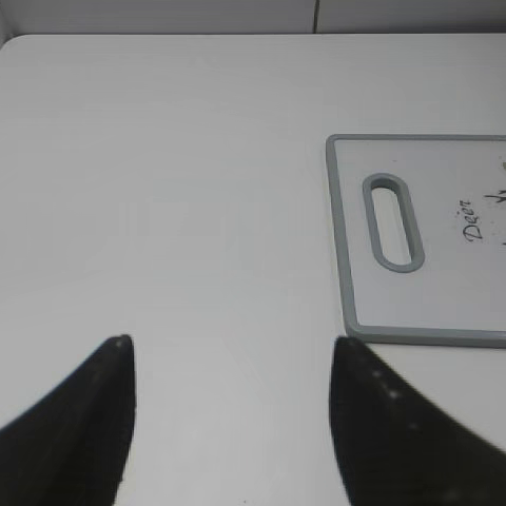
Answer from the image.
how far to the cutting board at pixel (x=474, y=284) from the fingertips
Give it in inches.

13.2 in

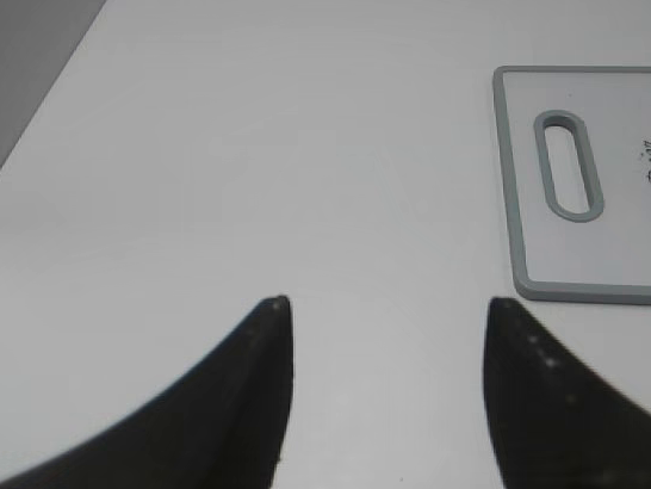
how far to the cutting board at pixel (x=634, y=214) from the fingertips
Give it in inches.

13.4 in

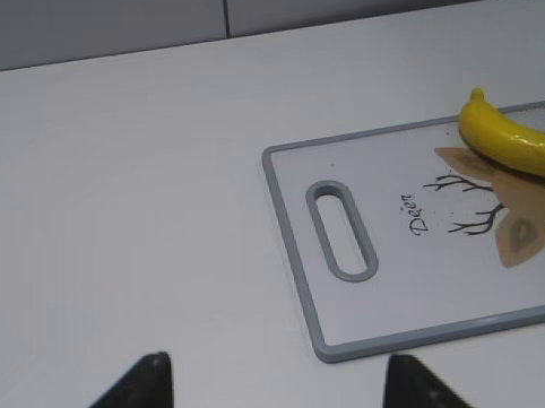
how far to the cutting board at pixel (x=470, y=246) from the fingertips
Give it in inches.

14.3 in

